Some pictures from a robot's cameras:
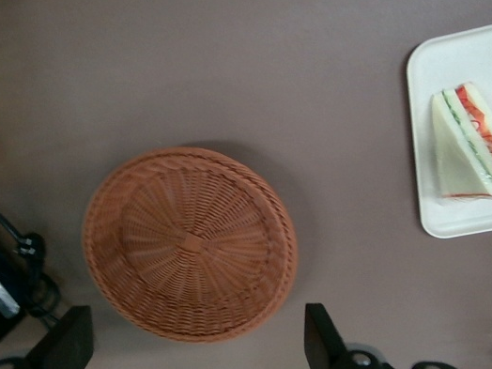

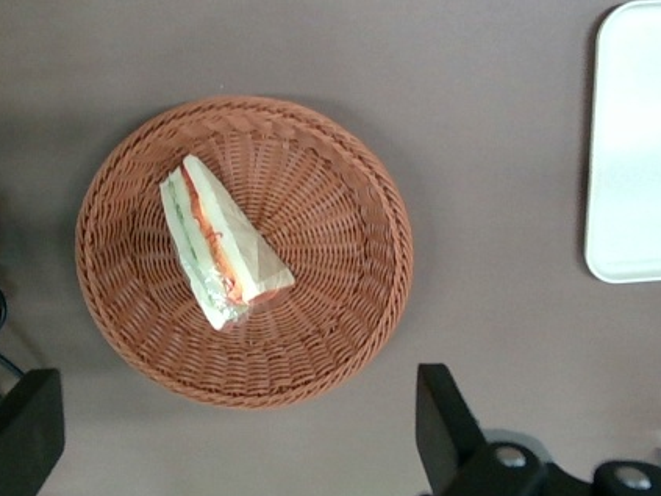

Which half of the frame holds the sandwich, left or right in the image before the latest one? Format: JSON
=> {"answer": "right"}
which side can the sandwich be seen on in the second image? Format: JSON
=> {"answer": "left"}
